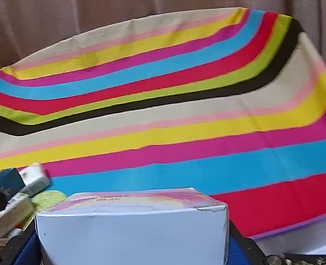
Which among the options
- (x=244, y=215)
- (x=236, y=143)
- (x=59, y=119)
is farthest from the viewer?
(x=59, y=119)

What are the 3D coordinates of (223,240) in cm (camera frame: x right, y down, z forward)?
(2.9, 4.7, 8.6)

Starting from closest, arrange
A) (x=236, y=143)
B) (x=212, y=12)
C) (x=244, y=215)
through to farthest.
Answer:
(x=244, y=215) → (x=236, y=143) → (x=212, y=12)

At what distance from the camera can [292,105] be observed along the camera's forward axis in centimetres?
35.7

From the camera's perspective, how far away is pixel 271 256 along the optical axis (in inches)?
2.76

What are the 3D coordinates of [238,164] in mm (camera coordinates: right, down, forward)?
(104, 41, 281)

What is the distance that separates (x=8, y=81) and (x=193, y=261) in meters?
0.743

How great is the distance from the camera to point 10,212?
0.670 feet

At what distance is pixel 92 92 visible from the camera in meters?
0.572

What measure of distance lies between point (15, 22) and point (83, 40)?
0.841 feet

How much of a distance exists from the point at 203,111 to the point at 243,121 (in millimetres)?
79

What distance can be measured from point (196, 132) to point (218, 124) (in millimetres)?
41

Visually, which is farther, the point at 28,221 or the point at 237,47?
the point at 237,47

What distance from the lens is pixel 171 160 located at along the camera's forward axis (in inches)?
12.07

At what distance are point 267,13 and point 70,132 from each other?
1.749ft

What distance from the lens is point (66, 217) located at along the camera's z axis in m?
0.079

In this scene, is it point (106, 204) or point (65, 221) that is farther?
point (106, 204)

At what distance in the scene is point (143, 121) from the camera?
403 mm

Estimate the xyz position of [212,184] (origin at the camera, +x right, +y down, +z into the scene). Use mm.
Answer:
(63, 63, 262)

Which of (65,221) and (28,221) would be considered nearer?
(65,221)

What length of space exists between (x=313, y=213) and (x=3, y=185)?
1.097 feet

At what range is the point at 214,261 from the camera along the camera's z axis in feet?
0.276

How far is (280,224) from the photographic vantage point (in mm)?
198
